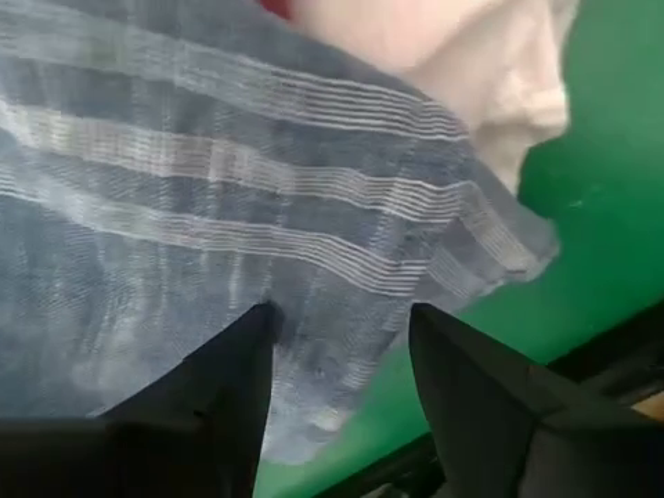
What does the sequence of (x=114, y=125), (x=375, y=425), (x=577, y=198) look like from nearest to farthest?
(x=114, y=125), (x=577, y=198), (x=375, y=425)

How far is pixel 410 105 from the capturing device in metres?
0.09

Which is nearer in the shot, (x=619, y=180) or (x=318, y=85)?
(x=318, y=85)

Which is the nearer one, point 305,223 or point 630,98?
point 305,223

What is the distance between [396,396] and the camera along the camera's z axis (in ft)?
0.70

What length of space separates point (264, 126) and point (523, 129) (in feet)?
0.26

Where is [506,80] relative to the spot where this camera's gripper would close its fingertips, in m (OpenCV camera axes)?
(0.042, -0.062, 0.008)

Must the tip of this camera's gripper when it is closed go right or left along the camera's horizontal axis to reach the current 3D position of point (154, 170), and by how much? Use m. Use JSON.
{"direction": "left", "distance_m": 0.040}

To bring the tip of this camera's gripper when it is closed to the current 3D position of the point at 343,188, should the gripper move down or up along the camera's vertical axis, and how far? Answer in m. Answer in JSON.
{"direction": "up", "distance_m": 0.032}

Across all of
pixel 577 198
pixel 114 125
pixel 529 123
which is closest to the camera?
pixel 114 125

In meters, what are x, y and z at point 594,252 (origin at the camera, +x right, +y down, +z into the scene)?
(0.097, 0.001, 0.172)

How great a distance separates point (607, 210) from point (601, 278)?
0.03 meters

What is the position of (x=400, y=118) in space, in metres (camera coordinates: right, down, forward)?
(0.013, -0.026, 0.090)

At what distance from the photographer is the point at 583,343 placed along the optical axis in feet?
0.62

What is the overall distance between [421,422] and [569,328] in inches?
3.15

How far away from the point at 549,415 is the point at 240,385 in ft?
0.14

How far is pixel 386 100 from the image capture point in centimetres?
8.8

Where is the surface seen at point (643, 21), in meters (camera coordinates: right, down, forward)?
(0.094, -0.069, 0.141)

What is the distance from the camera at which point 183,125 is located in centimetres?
8.6

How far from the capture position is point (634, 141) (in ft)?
0.51

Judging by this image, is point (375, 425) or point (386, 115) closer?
point (386, 115)

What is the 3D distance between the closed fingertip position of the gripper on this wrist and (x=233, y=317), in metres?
0.03

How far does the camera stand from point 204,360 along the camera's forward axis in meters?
0.07

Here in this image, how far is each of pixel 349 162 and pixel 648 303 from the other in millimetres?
149

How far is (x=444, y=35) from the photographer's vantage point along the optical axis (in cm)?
9.8

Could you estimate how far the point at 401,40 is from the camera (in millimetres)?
98

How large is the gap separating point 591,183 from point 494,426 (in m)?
0.12
